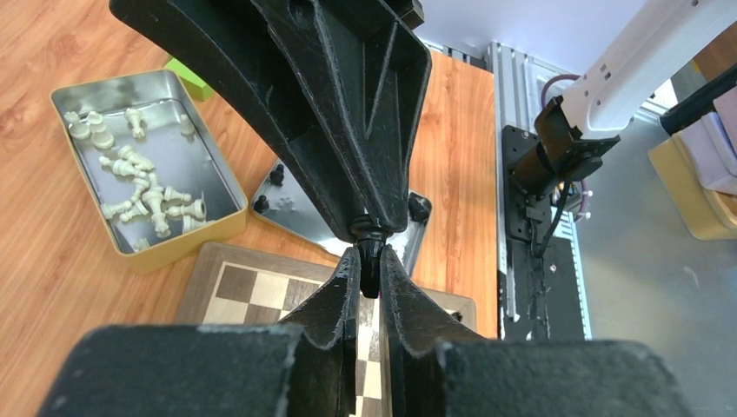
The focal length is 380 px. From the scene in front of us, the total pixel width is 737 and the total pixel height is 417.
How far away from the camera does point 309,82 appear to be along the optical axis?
4.90 inches

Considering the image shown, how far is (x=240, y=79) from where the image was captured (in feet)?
0.45

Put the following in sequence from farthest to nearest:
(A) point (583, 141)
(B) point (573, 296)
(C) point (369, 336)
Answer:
(B) point (573, 296)
(A) point (583, 141)
(C) point (369, 336)

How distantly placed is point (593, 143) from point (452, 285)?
0.743 ft

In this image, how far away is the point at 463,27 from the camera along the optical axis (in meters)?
0.69

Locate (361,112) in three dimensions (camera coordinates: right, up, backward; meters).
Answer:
(-0.005, 0.035, -0.133)

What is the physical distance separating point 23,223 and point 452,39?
68.7 centimetres

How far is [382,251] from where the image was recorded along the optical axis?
0.14 meters

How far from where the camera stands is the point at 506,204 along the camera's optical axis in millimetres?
522

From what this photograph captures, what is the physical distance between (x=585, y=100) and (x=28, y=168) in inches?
22.35

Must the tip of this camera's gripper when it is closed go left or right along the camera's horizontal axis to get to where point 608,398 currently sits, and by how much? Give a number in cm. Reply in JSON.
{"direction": "right", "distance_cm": 2.1}

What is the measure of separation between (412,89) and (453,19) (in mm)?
616

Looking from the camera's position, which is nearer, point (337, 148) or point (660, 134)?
point (337, 148)

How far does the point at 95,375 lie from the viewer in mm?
33

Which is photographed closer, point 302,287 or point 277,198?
point 302,287

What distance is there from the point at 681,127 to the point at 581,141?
0.49 metres

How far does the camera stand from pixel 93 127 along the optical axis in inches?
14.28

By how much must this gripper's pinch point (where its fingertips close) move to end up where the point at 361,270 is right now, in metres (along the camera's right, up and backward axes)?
(-0.003, 0.000, 0.034)

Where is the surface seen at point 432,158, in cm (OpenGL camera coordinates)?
(8.0, 7.5, -52.5)

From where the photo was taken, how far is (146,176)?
0.38m

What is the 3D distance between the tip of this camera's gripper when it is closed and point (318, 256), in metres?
0.27

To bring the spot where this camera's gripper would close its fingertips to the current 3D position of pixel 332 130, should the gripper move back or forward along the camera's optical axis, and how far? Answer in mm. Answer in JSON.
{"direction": "back", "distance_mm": 21}

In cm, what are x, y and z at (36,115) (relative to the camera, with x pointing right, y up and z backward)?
(-34.8, 9.9, -38.2)

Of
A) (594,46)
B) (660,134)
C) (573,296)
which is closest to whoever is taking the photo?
(573,296)

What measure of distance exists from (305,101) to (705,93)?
0.85 metres

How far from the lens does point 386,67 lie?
14.4 cm

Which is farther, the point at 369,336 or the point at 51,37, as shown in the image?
the point at 51,37
